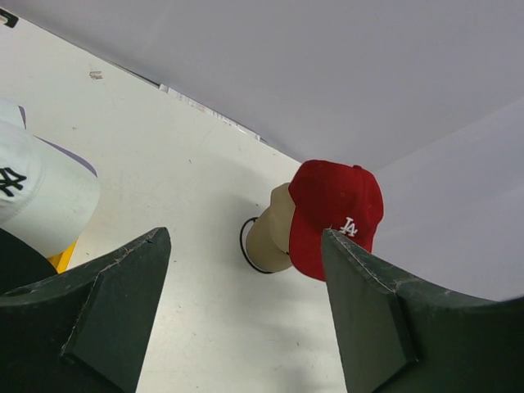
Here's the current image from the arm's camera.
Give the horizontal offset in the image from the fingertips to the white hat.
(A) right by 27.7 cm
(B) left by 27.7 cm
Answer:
B
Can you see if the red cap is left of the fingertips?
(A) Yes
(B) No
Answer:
B
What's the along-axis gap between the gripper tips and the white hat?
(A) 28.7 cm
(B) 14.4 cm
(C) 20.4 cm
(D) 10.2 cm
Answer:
C
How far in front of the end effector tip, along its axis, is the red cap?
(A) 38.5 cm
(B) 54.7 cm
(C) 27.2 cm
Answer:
C
